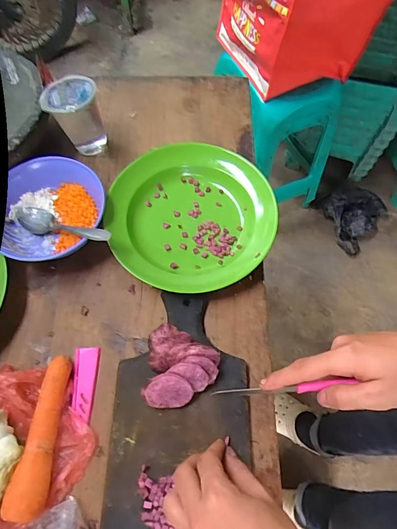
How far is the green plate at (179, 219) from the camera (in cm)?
45.6
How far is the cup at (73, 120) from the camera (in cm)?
49.9
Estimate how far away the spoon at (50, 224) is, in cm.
44.3
